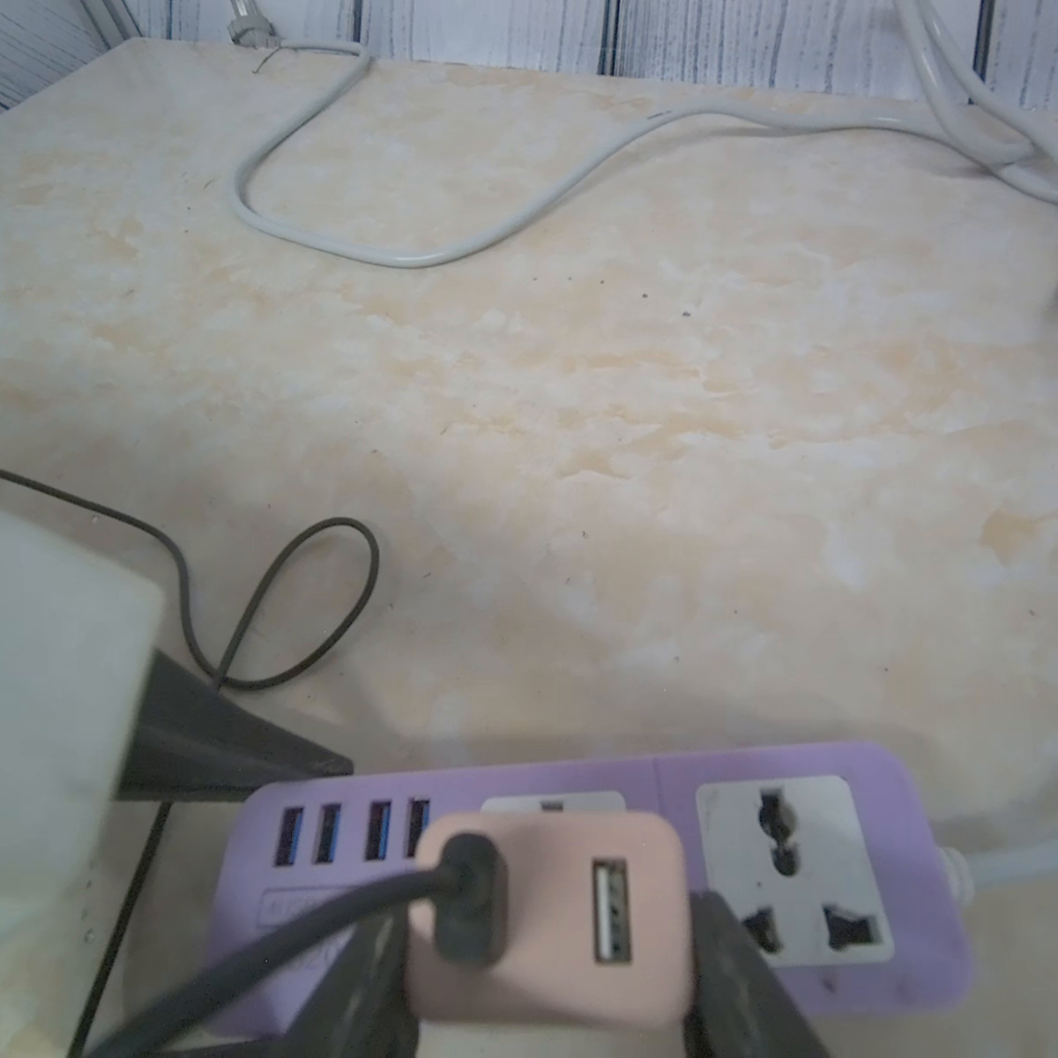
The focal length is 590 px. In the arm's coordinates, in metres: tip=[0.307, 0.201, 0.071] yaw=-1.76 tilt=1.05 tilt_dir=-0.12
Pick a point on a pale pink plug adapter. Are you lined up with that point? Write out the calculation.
Pale pink plug adapter: pixel (594, 964)
Going straight down, the gripper lands at: (551, 893)
Offset right in the picture ≈ 0.008 m
Offset up in the picture ≈ -0.010 m
Picture right, in the arm's axes = (cos(yaw), sin(yaw)) = (cos(-1.76), sin(-1.76)) = (-0.188, -0.982)
Picture up, in the arm's axes = (-sin(yaw), cos(yaw)) = (0.982, -0.188)
Move = offset right × picture right + offset up × picture up = 0.008 × (-0.188, -0.982) + (-0.010) × (0.982, -0.188) = (-0.011, -0.006) m
New position = tip + move = (0.307, 0.201) + (-0.011, -0.006) = (0.296, 0.195) m
Distance to move = √((-0.011)² + (-0.006)²) = 0.013 m
Lined up (within 0.02 m)? 0.013 < 0.02, so yes
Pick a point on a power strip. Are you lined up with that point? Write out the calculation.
Power strip: pixel (800, 824)
Going straight down, the gripper lands at: (551, 893)
Offset right in the picture ≈ 0.047 m
Offset up in the picture ≈ 0.013 m
Picture right, in the arm's axes = (cos(yaw), sin(yaw)) = (cos(-1.76), sin(-1.76)) = (-0.188, -0.982)
Picture up, in the arm's axes = (-sin(yaw), cos(yaw)) = (0.982, -0.188)
Move = offset right × picture right + offset up × picture up = 0.047 × (-0.188, -0.982) + 0.013 × (0.982, -0.188) = (0.004, -0.049) m
New position = tip + move = (0.307, 0.201) + (0.004, -0.049) = (0.311, 0.152) m
Distance to move = √(0.004² + (-0.049)²) = 0.049 m
Lined up (within 0.02 m)? 0.049 ≥ 0.02, so no
